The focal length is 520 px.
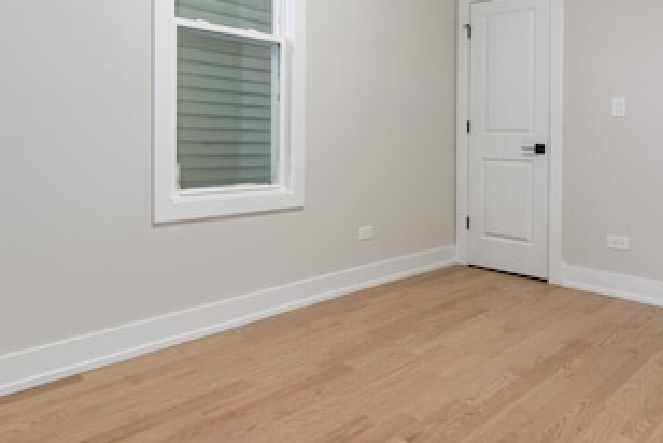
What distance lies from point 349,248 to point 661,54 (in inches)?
94.7

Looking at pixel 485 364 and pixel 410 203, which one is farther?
pixel 410 203

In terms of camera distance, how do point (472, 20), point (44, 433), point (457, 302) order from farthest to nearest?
point (472, 20), point (457, 302), point (44, 433)

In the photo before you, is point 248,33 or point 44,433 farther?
point 248,33

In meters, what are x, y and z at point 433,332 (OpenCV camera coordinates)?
(0.54, 0.57, 2.96)

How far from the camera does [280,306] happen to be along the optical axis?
3.19 m

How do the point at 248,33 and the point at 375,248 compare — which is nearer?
the point at 248,33

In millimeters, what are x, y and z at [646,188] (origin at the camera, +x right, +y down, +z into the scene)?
(2070, -256, 3580)

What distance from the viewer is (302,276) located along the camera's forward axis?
10.9 ft

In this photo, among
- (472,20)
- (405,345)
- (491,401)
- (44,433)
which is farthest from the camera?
(472,20)

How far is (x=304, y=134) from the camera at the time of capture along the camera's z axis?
3183 mm

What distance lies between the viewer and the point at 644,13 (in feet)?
11.2

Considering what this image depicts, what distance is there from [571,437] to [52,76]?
2.46 meters

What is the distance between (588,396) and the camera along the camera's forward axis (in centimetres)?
231

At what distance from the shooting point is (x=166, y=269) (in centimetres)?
262

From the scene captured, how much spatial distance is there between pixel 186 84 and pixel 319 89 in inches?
36.7

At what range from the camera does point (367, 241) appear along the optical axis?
3760 mm

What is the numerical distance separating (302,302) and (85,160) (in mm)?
1602

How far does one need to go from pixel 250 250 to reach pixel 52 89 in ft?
4.50

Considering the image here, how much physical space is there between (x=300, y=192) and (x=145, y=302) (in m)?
1.13

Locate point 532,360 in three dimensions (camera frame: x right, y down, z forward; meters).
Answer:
(0.94, 0.63, 2.65)

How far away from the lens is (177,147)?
264 centimetres

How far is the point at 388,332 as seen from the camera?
2.94 meters
